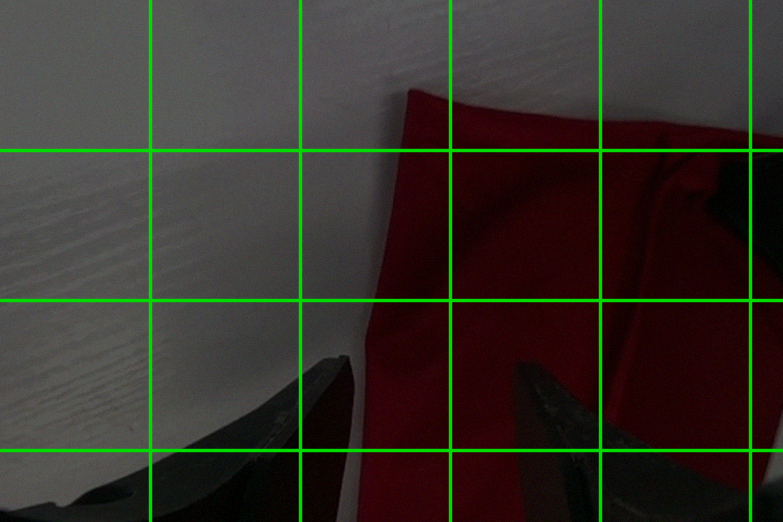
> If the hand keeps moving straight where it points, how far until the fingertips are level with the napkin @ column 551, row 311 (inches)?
1.7 inches
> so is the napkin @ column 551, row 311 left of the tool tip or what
Nope
